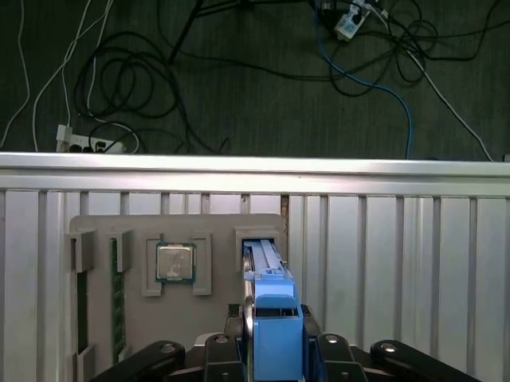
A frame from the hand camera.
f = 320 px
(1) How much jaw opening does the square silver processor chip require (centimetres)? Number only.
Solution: 3.6
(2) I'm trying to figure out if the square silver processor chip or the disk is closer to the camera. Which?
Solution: disk
